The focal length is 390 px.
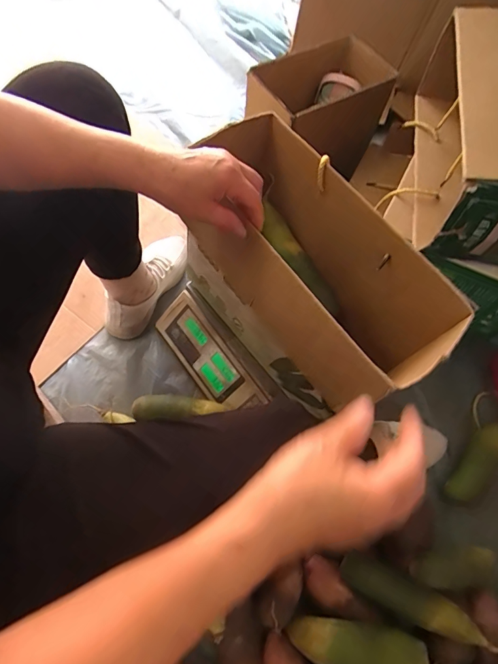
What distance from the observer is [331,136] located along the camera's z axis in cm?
93.9

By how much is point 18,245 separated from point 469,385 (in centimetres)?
88.2

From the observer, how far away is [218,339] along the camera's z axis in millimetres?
698

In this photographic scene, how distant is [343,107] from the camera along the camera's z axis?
866mm

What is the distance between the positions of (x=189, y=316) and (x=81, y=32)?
47.35 inches

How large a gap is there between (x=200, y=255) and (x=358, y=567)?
51.7 centimetres

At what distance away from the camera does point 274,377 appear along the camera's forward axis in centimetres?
63.2

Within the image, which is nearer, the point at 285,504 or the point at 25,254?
the point at 285,504

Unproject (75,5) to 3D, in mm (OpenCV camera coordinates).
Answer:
(-572, -1078, 1320)

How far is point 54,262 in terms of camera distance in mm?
634

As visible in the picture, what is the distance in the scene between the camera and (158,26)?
50.43 inches

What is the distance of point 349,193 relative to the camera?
478mm

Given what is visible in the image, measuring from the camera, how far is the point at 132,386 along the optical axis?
720mm

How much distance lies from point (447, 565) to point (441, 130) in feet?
2.22

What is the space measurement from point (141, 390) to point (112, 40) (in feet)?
4.04

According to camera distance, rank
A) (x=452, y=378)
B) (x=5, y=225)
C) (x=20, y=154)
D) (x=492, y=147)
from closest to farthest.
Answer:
(x=20, y=154) → (x=5, y=225) → (x=492, y=147) → (x=452, y=378)

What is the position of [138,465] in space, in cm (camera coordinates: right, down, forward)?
(-9.6, 11.7, 34.0)

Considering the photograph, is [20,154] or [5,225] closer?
[20,154]

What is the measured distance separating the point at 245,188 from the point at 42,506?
0.34 m

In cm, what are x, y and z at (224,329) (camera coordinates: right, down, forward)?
(-4.2, -0.4, 68.3)

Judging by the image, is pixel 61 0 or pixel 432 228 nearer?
pixel 432 228

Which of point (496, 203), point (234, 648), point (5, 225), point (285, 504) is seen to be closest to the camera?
point (285, 504)

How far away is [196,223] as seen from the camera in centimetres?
50.1
